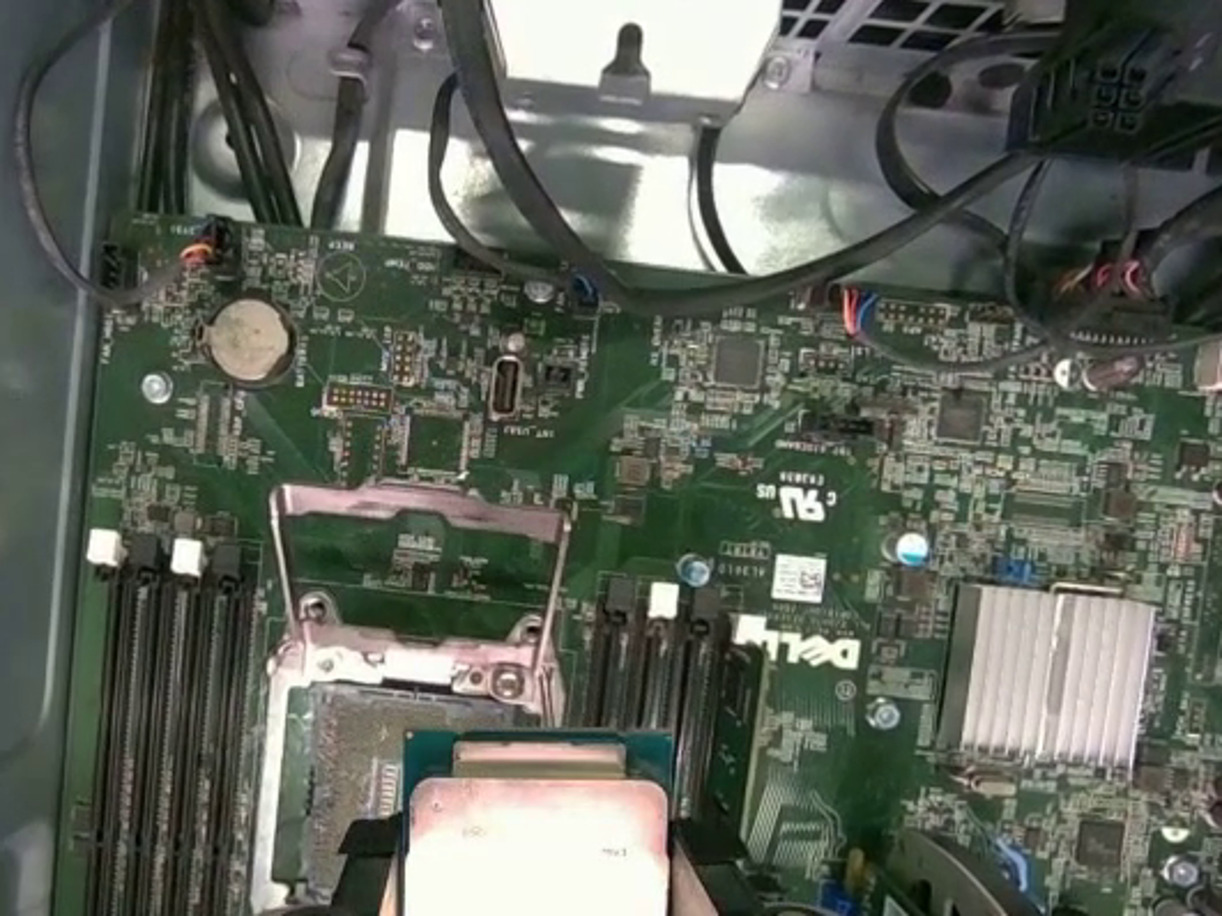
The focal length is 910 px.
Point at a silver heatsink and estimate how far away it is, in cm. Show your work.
Location: (1048, 666)
Opposite edges: (948, 664), (1142, 687)
Size in pixels = √((1142 - 948)² + (687 - 664)²) = 195 px
Physical size ≈ 4.7 cm
Distance from the camera = focal length · physical size / size in pixels = 910 · 4.7 / 195 = 21.9 cm
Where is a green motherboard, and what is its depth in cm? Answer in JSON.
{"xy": [742, 459], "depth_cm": 23.4}
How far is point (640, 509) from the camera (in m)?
0.23
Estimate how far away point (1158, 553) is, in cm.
23.3
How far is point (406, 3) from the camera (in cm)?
23.5
